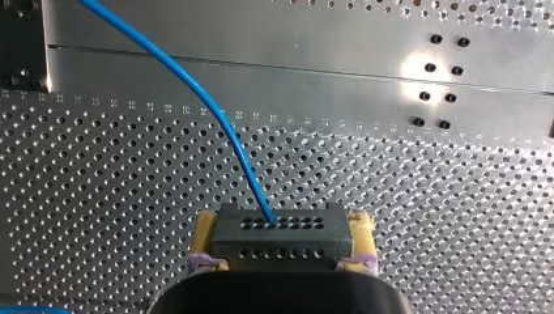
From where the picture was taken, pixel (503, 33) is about 424 mm away.
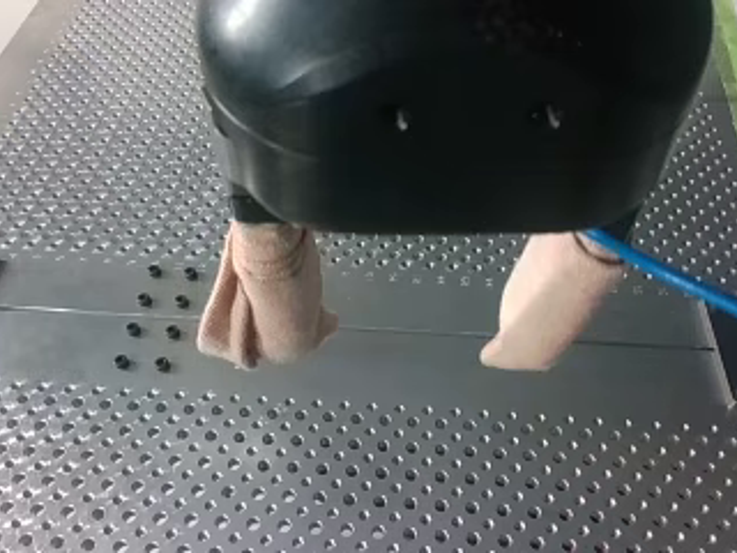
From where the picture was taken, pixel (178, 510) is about 451 mm away.
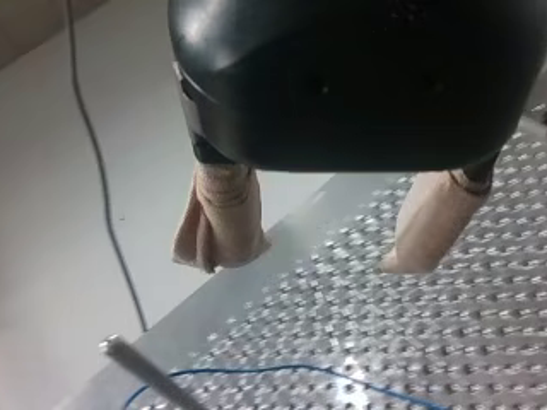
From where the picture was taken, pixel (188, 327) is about 447 mm away.
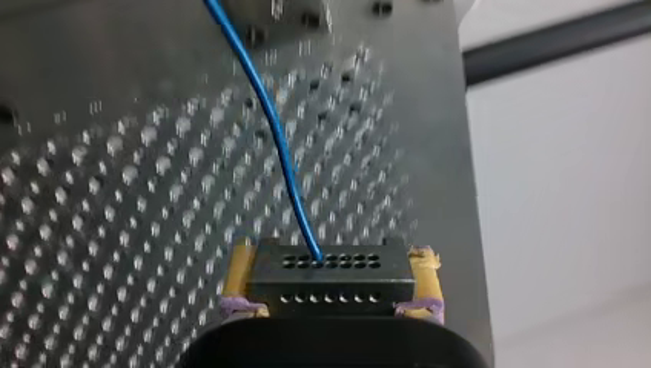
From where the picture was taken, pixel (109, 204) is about 279 mm away.
